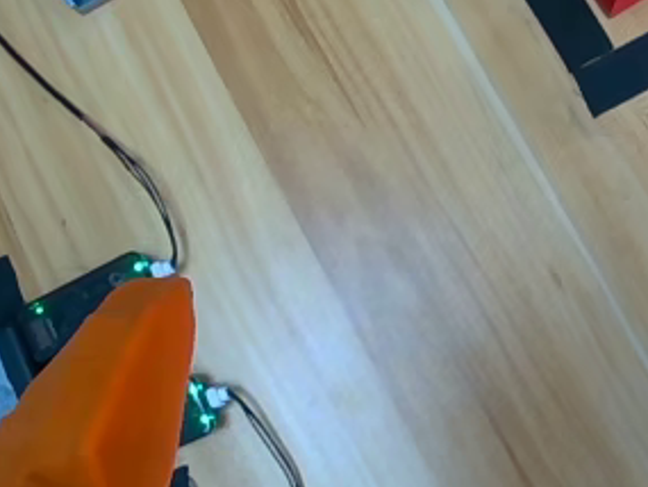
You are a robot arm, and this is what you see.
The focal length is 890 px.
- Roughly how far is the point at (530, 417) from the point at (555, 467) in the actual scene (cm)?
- 2.0 cm
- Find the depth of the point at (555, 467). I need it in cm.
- 32.2 cm
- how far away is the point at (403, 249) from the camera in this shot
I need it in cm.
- 34.1 cm
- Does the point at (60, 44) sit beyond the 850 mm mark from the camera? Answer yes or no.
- No
